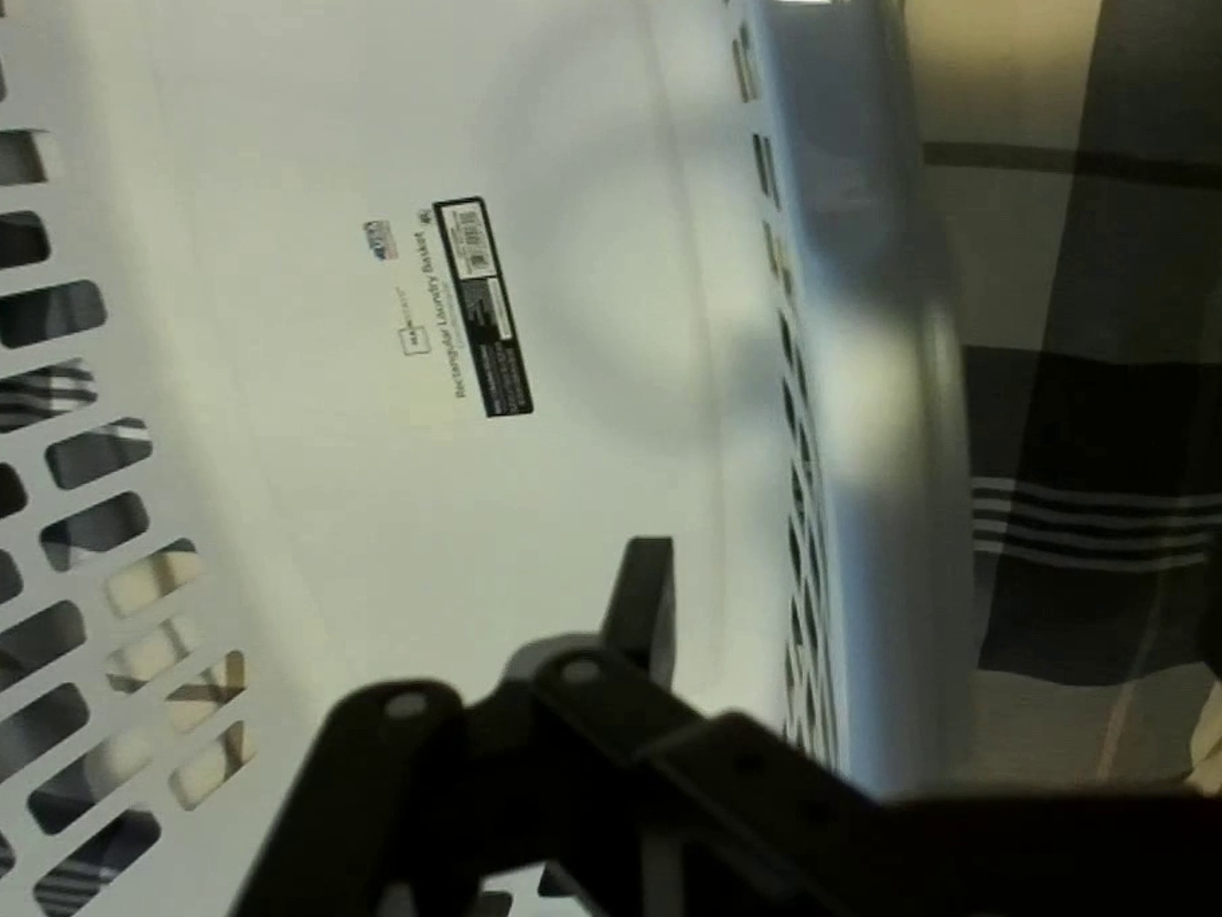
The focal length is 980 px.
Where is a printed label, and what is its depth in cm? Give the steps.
Position in the image: (483, 310)
Opposite edges: (421, 208), (471, 391)
Apparent size = √((471 - 421)² + (391 - 208)²) = 190 px
True size ≈ 8.4 cm
Depth = focal length × true size / apparent size = 980 × 8.4 / 190 = 43.3 cm
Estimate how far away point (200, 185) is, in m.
0.437
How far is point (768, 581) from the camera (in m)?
0.464
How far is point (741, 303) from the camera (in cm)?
42.7
